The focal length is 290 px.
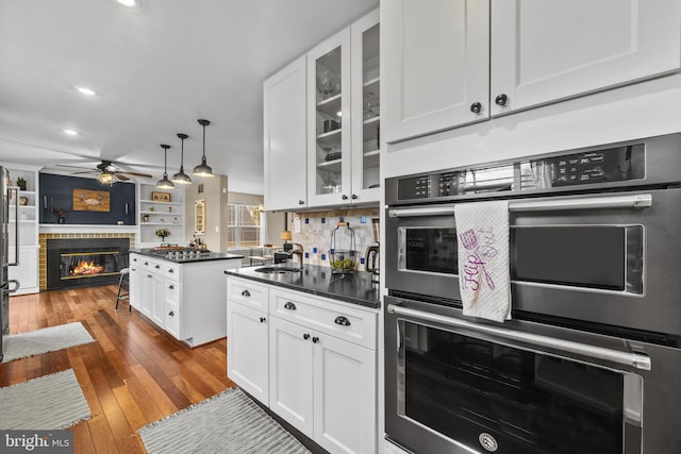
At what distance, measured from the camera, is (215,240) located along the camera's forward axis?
251 inches

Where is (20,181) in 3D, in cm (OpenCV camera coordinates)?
(-572, -82, 520)

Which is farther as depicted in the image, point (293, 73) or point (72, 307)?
point (72, 307)

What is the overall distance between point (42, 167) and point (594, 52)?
794 centimetres

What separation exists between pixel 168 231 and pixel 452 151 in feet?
24.7

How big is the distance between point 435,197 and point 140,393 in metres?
2.52

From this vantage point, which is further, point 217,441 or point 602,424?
point 217,441

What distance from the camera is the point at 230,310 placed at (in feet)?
7.03

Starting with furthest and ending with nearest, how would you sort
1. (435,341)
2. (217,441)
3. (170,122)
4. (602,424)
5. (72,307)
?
(72,307) → (170,122) → (217,441) → (435,341) → (602,424)

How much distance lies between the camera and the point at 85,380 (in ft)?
7.72

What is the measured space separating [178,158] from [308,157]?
4.29 meters

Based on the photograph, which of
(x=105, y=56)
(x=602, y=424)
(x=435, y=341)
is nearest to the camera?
(x=602, y=424)

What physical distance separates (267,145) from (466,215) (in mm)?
1834

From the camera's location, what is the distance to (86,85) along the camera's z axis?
255cm

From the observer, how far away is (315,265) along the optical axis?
2502 mm

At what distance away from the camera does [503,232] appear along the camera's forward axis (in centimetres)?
89

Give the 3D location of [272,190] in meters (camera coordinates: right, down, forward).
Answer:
(-0.53, -0.29, 2.30)

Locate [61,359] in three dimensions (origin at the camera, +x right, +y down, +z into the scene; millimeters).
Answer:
(-2614, 1245, 2721)

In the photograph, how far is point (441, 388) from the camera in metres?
1.07

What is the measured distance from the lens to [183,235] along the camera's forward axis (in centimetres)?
769

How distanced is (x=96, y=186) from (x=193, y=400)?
20.9 ft

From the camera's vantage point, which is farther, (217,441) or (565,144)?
(217,441)

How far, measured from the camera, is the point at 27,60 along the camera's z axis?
7.06 feet
